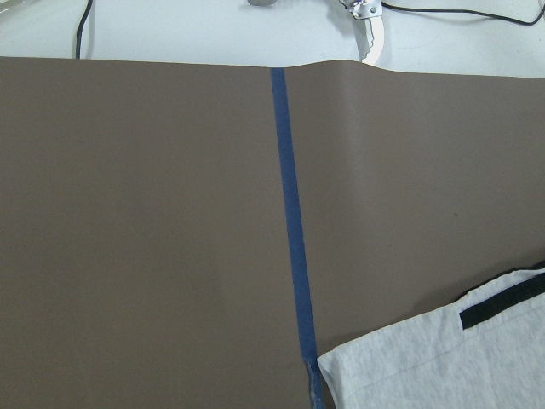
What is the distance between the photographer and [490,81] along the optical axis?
329 millimetres

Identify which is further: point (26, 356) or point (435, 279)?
point (435, 279)

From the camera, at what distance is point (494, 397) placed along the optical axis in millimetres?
254

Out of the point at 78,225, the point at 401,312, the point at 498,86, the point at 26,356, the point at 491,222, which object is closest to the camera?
the point at 26,356

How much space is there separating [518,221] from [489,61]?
0.897ft

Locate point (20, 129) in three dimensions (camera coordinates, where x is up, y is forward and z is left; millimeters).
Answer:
(48, 242, 155)

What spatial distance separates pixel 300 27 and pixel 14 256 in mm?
356

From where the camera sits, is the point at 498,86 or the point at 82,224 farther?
the point at 498,86

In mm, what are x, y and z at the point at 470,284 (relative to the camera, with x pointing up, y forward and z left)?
(-54, 274, -137)

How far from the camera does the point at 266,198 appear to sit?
261 millimetres

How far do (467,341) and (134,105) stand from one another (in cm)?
26.9

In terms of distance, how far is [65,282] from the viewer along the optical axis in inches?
8.80

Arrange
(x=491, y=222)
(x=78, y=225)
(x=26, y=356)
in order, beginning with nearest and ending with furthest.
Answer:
(x=26, y=356)
(x=78, y=225)
(x=491, y=222)

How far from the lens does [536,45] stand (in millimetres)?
504

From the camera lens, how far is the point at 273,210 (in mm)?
260

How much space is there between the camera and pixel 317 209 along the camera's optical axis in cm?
26.6

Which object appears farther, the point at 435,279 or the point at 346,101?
the point at 346,101

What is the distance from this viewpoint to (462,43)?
0.479m

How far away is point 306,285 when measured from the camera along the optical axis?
0.821 ft

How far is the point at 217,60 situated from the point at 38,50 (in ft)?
0.543

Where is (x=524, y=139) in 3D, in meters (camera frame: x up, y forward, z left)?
(0.055, 0.319, -0.203)

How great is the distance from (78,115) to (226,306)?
0.152 metres

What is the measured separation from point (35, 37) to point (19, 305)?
0.275 m
